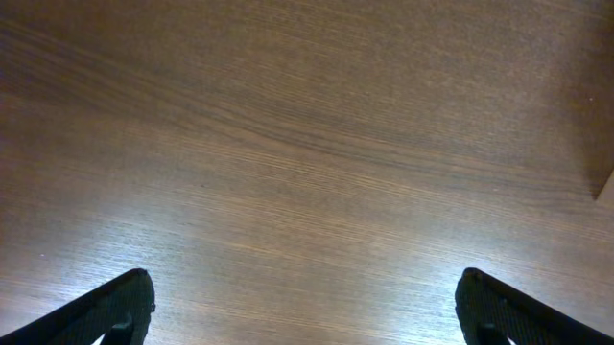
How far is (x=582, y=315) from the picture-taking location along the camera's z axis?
1.062 feet

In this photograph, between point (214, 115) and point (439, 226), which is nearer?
point (214, 115)

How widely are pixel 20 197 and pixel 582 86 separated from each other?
528 millimetres

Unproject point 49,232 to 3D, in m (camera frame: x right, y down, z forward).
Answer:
(-0.251, 0.057, 0.299)

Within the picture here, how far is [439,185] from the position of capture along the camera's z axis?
0.29m

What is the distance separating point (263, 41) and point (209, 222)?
0.17 m

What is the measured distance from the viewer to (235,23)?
26.2 cm

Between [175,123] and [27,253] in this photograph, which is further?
[27,253]

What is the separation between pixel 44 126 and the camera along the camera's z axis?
0.913ft

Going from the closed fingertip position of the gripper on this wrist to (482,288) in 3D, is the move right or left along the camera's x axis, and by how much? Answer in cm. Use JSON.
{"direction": "right", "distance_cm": 4.7}

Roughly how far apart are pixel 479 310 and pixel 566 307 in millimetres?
342

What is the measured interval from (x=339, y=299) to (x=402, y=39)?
253 millimetres

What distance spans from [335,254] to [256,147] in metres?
0.13

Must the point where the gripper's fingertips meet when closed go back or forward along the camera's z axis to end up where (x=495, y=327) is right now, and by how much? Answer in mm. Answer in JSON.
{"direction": "back", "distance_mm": 18}

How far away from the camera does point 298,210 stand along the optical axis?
297mm

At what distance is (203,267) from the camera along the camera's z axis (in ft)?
1.01

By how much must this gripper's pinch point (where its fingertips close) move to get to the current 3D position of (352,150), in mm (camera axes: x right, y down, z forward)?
(42, -54, 190)

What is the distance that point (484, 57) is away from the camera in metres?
0.27

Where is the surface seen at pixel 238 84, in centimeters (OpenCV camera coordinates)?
(-6.1, -7.8, 27.2)

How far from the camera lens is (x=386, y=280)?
31.3 cm

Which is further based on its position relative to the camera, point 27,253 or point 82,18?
point 27,253

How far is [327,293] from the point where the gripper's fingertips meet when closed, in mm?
238

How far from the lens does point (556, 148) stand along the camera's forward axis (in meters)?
0.29

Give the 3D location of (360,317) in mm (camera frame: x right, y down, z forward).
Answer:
(54, 150, 322)

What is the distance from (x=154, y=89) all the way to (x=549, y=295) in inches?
17.14
